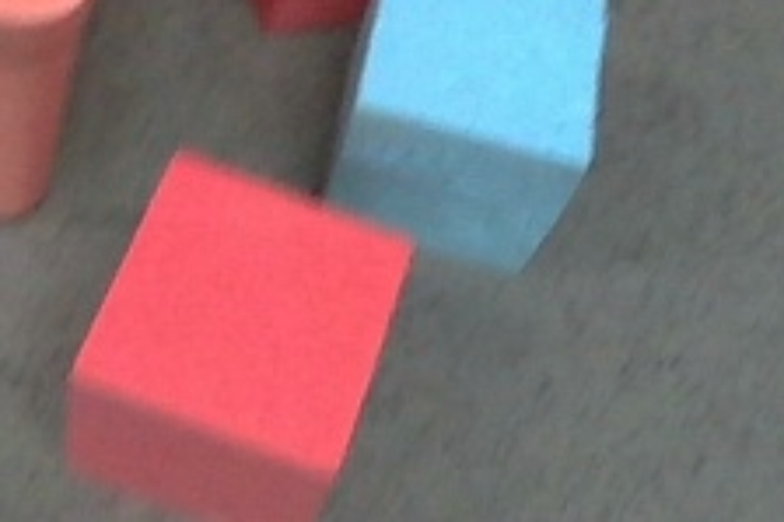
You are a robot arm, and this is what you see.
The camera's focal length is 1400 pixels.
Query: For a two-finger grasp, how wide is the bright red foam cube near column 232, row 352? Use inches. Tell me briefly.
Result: The bright red foam cube near column 232, row 352 is approximately 2.3 in in width.
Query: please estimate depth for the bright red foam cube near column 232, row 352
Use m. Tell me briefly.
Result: The bright red foam cube near column 232, row 352 sits 0.296 m from the camera.
